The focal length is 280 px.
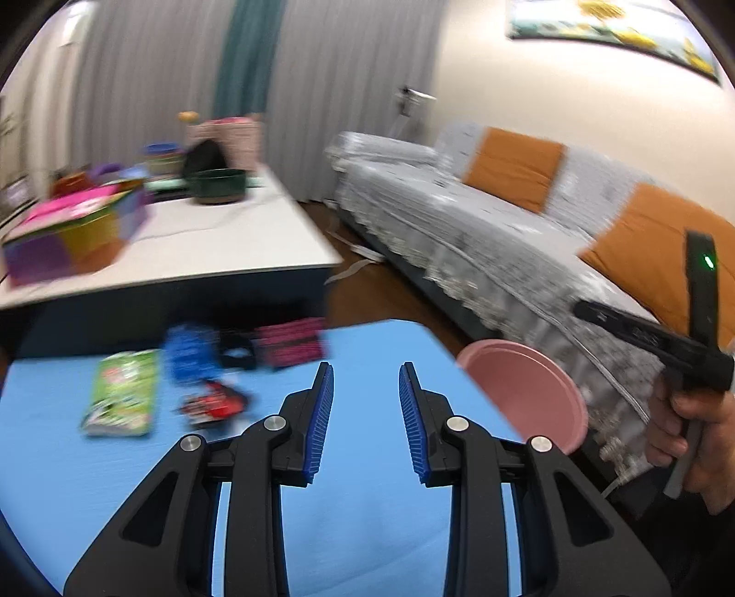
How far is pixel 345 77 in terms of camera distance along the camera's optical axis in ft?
5.406

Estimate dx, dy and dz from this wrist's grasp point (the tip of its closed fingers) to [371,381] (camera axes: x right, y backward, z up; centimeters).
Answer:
(0.5, -19.0, -6.1)

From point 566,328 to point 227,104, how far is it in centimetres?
216.3

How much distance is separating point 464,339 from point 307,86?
6.418 feet

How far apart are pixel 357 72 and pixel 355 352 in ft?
7.305

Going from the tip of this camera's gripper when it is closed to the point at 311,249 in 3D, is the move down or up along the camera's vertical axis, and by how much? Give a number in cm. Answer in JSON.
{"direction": "up", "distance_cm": 10.0}

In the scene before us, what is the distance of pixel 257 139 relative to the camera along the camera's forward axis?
69.3cm

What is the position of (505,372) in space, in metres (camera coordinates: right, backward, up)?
(0.266, -0.490, -0.141)

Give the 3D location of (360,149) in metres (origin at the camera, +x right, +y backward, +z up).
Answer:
(-0.041, -1.525, 0.897)

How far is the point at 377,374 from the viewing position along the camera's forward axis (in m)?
0.330

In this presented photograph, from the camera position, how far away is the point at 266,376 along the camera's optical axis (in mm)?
297

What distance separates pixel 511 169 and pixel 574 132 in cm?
46.1

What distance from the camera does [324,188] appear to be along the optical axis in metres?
2.127

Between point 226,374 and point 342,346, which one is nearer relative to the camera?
point 226,374

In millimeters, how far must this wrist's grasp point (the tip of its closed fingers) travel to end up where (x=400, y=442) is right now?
167

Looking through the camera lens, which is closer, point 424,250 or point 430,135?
point 424,250

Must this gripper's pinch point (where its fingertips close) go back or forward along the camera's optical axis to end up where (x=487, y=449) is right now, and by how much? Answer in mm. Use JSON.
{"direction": "back", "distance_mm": 67}

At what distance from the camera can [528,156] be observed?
109.0 centimetres

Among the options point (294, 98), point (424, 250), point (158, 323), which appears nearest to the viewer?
point (158, 323)

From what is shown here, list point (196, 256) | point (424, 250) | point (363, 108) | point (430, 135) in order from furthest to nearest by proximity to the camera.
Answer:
1. point (430, 135)
2. point (363, 108)
3. point (424, 250)
4. point (196, 256)

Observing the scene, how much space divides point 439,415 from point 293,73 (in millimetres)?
2235

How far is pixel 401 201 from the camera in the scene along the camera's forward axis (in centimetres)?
108.2

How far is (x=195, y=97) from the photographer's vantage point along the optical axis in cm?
127.9

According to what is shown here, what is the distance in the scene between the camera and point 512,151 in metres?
1.153

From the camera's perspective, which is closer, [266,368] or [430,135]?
[266,368]

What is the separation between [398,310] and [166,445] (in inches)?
35.28

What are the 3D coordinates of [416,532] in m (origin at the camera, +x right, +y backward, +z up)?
(0.041, -0.174, -0.194)
